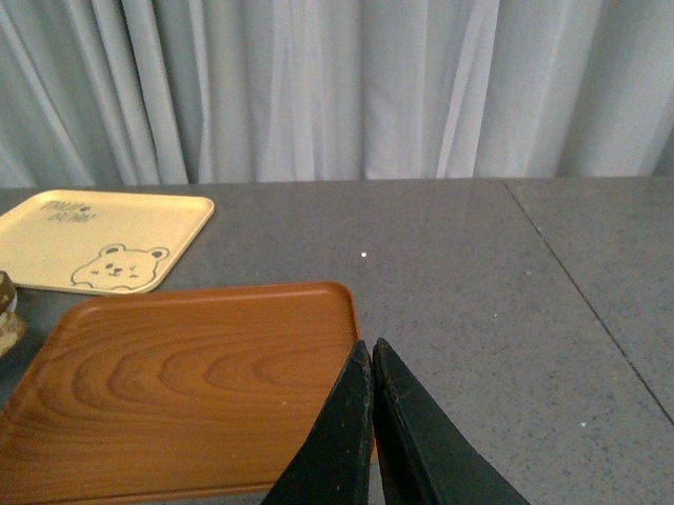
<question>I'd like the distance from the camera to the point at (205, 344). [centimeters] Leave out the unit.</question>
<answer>40.9</answer>
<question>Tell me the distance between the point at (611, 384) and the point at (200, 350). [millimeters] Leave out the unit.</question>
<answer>374</answer>
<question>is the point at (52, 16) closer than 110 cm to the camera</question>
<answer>yes</answer>
